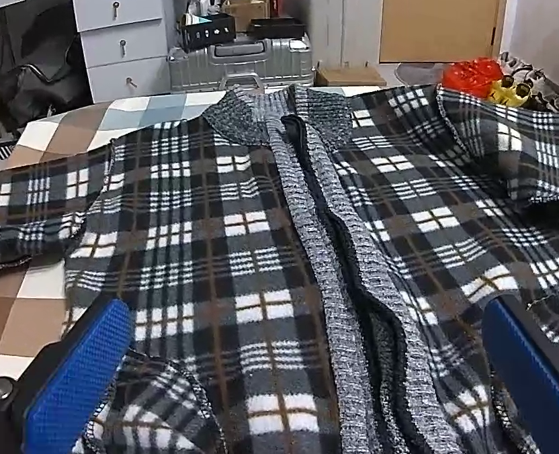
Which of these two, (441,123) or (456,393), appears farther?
(441,123)

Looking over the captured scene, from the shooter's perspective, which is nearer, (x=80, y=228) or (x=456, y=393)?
(x=456, y=393)

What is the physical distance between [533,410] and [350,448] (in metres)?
0.161

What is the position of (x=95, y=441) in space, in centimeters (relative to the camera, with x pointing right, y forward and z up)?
(-11.0, 20.5, -13.0)

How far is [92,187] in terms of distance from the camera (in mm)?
415

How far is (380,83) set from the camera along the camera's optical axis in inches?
52.40

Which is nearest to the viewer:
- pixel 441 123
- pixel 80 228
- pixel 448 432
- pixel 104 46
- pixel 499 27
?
pixel 448 432

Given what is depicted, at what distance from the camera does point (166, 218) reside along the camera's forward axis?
1.253ft

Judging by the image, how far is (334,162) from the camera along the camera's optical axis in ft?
1.442

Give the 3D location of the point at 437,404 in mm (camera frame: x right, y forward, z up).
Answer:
(91, 217, -108)

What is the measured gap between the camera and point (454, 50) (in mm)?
1935

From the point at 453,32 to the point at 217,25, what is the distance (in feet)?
4.521

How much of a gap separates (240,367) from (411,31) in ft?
6.709

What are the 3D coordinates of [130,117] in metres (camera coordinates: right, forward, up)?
(-0.220, 0.564, 0.155)

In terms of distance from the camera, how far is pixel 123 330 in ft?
0.356

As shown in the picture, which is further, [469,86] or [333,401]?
[469,86]

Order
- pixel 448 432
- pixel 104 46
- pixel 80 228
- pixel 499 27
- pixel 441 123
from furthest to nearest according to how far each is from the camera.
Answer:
pixel 499 27 > pixel 104 46 > pixel 441 123 > pixel 80 228 > pixel 448 432

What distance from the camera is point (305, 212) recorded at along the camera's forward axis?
0.372 m

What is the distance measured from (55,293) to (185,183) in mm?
177

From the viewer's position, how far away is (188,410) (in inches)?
9.20

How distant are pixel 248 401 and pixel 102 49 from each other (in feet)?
4.838

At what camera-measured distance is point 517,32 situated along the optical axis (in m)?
1.790
